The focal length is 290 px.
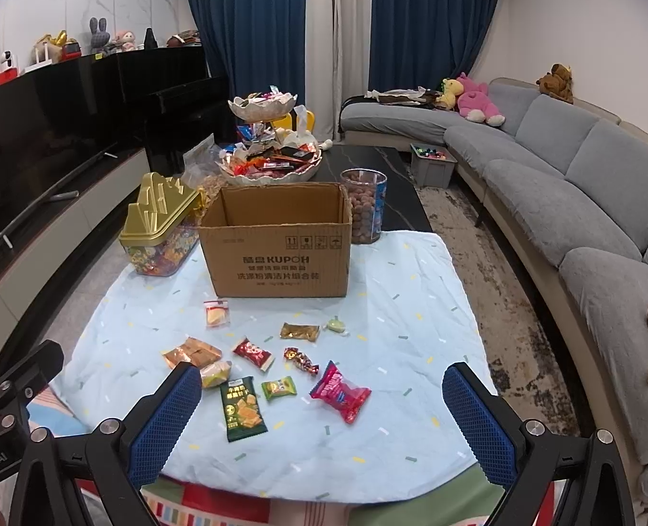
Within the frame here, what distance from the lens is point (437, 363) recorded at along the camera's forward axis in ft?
1.31

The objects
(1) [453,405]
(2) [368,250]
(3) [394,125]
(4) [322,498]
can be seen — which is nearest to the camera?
(1) [453,405]

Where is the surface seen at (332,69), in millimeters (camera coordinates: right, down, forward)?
(79, -1762, 2260)

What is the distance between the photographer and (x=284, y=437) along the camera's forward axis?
0.32m

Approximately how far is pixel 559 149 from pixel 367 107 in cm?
138.0

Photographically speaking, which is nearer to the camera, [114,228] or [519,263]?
[519,263]

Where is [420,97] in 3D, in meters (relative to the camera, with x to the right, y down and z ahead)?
(0.778, -1.348, 2.019)

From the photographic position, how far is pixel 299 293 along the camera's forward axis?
1.651ft

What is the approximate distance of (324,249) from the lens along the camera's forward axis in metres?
0.44

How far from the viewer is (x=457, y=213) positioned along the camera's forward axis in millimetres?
1576

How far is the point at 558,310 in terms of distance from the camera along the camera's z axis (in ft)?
2.48

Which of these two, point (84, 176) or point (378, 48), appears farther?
point (378, 48)

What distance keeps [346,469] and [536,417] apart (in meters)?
0.78

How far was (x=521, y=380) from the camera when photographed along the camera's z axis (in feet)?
2.50

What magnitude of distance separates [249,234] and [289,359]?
19.2cm

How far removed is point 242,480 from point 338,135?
9.049ft

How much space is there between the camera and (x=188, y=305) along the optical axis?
19.48 inches

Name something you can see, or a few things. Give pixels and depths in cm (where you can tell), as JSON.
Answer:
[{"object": "open cardboard box", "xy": [278, 244], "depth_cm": 43.5}, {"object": "gold packet", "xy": [300, 331], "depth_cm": 44.7}, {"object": "dark green cracker pack", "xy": [243, 409], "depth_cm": 34.0}, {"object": "clear jar", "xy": [365, 211]}, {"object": "two-tier snack bowl stand", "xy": [270, 153]}, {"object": "pink bag", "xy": [341, 392], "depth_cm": 33.8}]
